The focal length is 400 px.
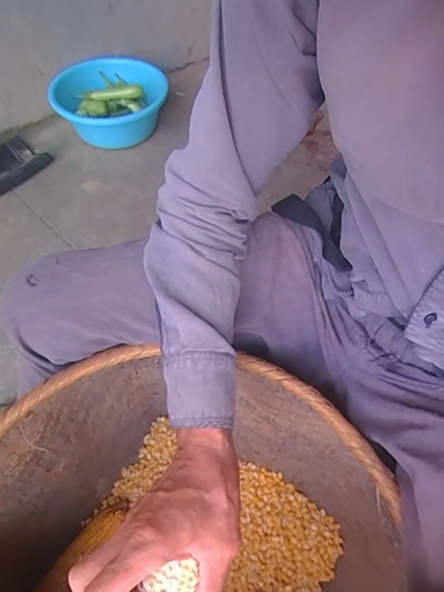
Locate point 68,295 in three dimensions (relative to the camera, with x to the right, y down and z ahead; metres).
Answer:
(-0.150, 0.000, 0.393)

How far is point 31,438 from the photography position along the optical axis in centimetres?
47.7

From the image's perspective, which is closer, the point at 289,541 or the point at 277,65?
the point at 277,65

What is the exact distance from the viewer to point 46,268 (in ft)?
1.323

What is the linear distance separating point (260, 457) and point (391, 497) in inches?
13.20

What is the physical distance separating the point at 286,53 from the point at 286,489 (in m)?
0.649

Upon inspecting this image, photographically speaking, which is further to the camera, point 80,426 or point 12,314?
point 80,426

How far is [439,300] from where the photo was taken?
327mm

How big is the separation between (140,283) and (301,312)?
19.1cm

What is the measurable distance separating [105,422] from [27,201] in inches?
30.47

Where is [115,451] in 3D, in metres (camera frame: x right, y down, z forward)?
(-0.187, 0.272, 0.704)

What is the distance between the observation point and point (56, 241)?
1.057 meters

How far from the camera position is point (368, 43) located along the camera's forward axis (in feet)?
0.759

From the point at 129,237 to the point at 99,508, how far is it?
2.301 ft

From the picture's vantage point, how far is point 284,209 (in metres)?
0.519

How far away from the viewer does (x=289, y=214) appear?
0.514 meters

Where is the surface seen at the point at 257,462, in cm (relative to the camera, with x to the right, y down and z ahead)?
(6.1, 28.9, 69.9)

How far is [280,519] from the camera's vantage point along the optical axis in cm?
66.0

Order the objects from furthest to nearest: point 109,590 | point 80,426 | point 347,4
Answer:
point 80,426 → point 109,590 → point 347,4

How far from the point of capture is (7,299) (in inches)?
15.67

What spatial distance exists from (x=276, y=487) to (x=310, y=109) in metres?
0.603

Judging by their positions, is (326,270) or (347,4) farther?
(326,270)

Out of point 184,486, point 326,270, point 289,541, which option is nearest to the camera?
point 184,486
